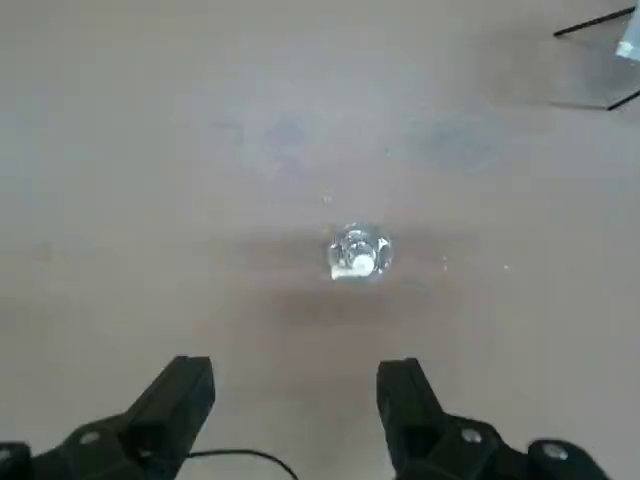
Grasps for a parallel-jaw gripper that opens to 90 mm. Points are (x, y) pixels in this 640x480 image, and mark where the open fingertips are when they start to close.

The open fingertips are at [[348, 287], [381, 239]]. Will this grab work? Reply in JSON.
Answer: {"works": true}

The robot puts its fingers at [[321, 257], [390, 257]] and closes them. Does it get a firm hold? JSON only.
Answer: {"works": true}

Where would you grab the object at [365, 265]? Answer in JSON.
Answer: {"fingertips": [[347, 243], [356, 279]]}

